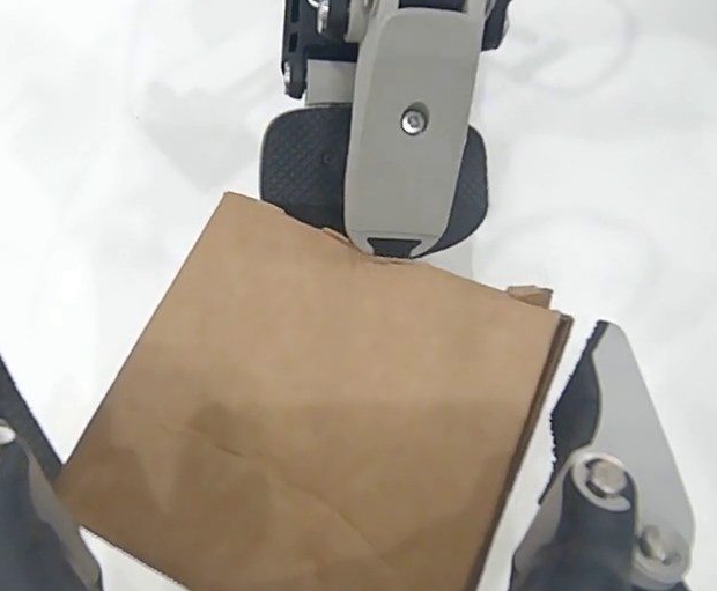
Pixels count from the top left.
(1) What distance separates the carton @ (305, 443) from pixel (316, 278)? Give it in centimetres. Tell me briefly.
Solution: ~3.6 centimetres
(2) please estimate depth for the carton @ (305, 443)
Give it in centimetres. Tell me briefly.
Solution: The depth is 10.3 centimetres.
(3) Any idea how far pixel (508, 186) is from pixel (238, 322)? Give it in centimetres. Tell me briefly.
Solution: My estimate is 14.4 centimetres.
